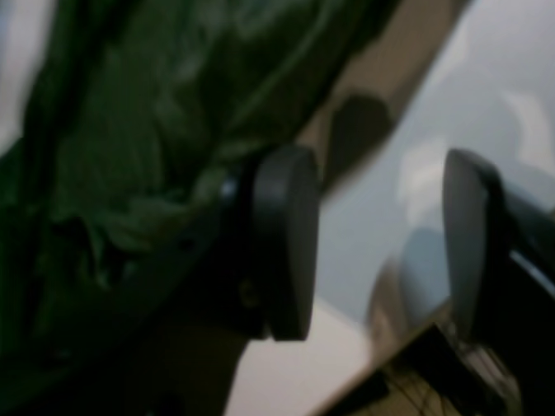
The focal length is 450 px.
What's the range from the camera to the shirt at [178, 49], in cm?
23.4 cm
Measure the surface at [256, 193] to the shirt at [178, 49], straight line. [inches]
6.6 in
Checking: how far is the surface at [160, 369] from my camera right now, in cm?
7.0 cm
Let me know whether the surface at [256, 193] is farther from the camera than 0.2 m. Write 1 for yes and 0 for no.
0
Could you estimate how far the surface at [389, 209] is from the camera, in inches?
5.8 in
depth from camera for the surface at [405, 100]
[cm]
14.2 cm
